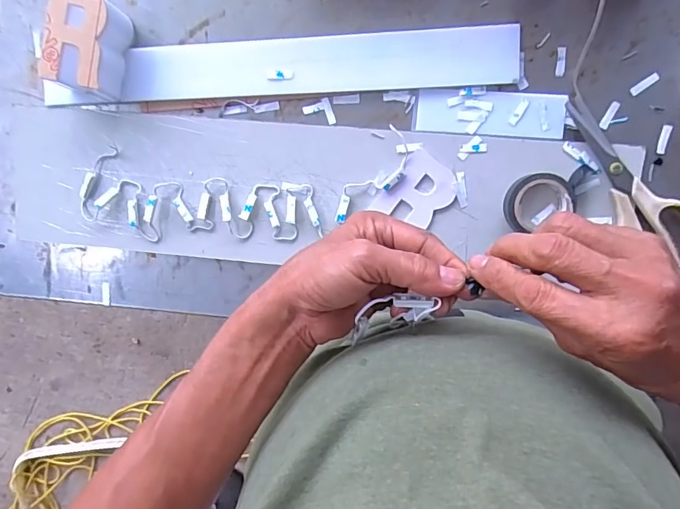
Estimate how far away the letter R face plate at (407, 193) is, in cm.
43.3
